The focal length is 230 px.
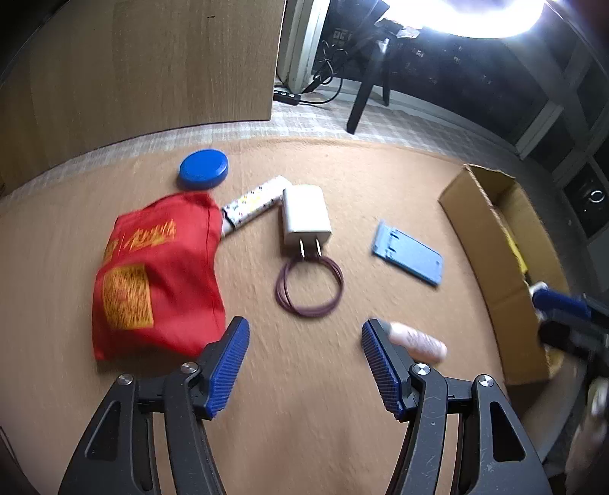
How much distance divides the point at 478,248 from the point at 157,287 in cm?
29.0

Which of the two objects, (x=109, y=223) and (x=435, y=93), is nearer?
(x=109, y=223)

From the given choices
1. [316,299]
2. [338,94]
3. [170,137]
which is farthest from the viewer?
[338,94]

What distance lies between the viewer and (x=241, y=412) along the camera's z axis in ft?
0.416

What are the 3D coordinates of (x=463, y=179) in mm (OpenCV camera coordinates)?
(178, -89, 209)

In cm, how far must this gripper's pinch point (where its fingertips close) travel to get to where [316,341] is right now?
3.8

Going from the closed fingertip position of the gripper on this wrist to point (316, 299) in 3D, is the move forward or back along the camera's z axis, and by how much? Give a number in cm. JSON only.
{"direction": "forward", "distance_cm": 4.3}

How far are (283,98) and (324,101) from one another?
6.5cm

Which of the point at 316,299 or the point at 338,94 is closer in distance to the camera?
the point at 316,299

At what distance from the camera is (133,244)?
11.8cm

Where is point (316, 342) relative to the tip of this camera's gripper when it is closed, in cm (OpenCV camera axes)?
(0.9, 2.5, 2.8)

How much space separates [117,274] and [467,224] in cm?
31.8

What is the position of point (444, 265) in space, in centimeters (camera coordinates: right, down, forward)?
(14.4, 0.7, 21.2)

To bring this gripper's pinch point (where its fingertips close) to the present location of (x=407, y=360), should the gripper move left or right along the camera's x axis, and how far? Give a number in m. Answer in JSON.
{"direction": "right", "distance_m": 0.040}

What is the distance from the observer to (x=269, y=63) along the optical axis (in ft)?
0.682

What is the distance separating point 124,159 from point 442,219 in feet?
1.289

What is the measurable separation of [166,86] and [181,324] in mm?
279

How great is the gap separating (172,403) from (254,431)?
9.8 centimetres

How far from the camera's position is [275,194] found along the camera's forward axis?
0.200 m

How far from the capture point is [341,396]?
0.470 feet

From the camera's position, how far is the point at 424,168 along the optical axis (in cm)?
28.6

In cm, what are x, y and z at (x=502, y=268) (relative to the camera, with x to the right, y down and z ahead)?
(19.9, 0.9, 17.3)

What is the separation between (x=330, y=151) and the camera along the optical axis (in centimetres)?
25.7

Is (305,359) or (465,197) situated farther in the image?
(465,197)

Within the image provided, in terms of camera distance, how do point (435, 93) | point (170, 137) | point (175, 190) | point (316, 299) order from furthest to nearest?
1. point (435, 93)
2. point (170, 137)
3. point (175, 190)
4. point (316, 299)

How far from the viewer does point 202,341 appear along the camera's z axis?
0.119 meters

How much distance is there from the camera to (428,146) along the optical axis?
1.087ft
